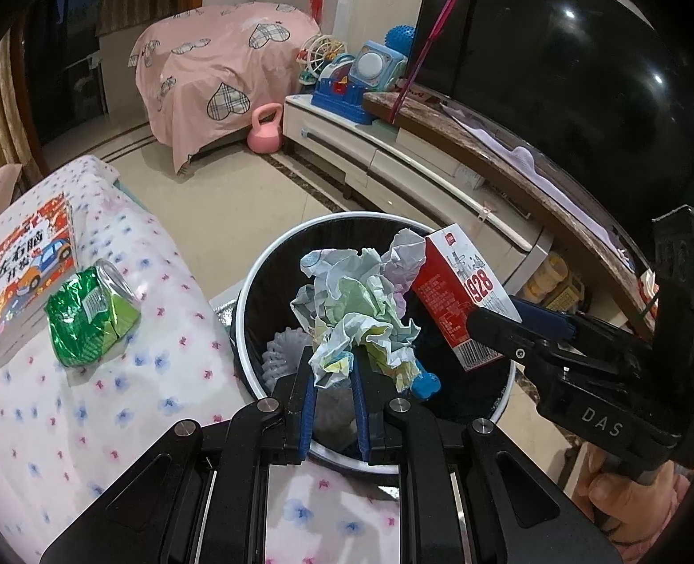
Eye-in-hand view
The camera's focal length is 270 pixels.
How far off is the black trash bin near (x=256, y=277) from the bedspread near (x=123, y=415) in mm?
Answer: 139
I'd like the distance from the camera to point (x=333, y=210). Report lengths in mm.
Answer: 1033
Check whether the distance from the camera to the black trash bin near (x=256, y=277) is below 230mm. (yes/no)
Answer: yes
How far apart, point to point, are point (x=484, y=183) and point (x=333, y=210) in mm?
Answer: 566
